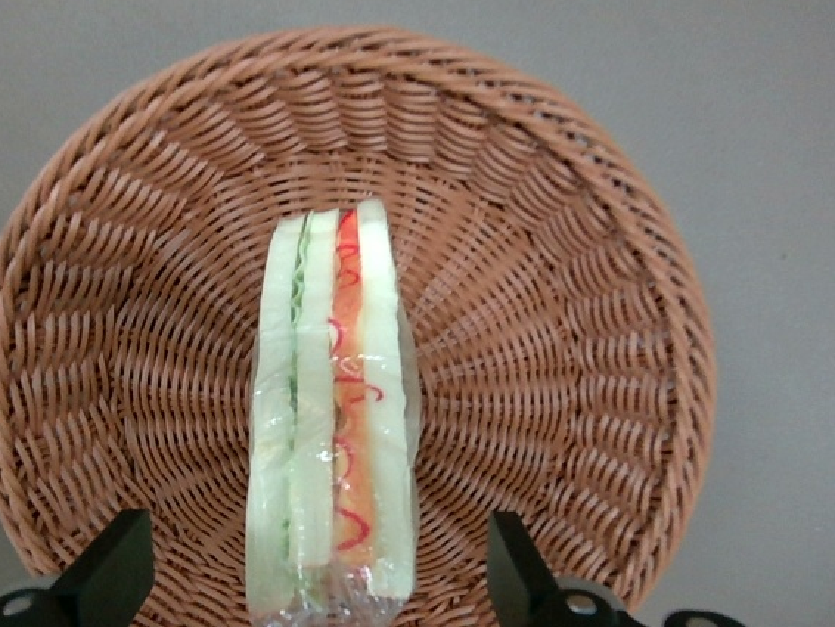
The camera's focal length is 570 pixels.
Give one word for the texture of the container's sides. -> Woven
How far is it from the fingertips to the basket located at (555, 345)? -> 14.8cm
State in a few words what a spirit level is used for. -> Checking that surfaces are level.
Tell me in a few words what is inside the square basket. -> The basket is round; it holds a sandwich.
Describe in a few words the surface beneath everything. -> A plain gray surface.
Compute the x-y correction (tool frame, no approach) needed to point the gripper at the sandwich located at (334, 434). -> Right: 0.3cm; up: 2.2cm
